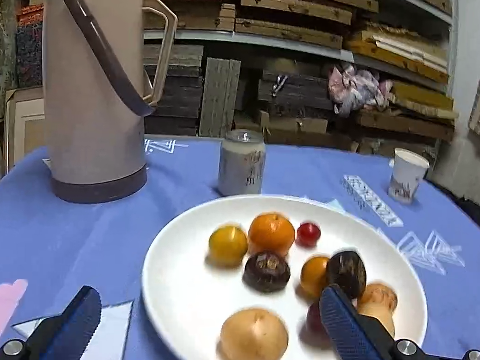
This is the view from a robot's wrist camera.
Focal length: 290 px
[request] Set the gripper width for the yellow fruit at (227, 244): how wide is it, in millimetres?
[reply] Just about 36 mm.
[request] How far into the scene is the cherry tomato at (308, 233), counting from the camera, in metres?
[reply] I'd say 0.292 m.
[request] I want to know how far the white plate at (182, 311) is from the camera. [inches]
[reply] 8.5 in, roughly.
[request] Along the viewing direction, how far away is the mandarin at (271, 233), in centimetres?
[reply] Around 26.6 cm.
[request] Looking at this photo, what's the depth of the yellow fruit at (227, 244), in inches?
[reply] Looks like 10.1 in.
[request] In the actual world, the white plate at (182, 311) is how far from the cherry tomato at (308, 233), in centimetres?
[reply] Looks like 15.8 cm.
